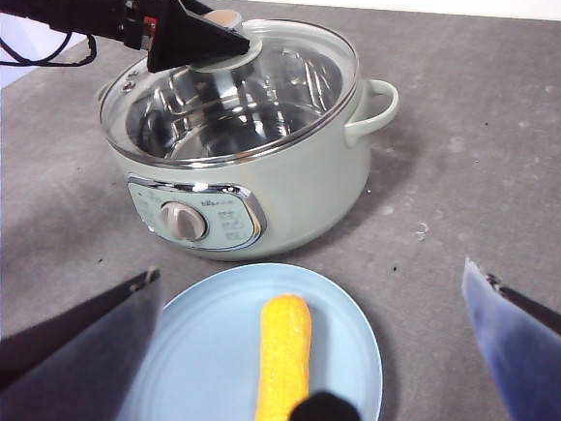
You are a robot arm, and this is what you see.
[request] sideways offset the pot at pixel (288, 175) vs gripper
a: right: 0.9 in
b: left: 0.9 in
[reply] b
[request] Move the end effector until it points at the plate at pixel (196, 380) — how far in each direction, sideways and vertical?
a: right: 3.7 in, then down: 7.4 in
b: left: 3.7 in, then down: 7.4 in
c: left: 3.7 in, then up: 7.4 in
d: right: 3.7 in, then up: 7.4 in
[reply] b
[request] In the direction the fingers point, how far is the plate at pixel (196, 380) ahead of the jaws?
a: 6.0 in
b: 11.2 in
c: 20.7 in
[reply] a
[request] My hand camera: how far up or down to the corn at pixel (286, 320) from my aim?
a: down: 5.5 in
b: up: 5.5 in
[reply] a
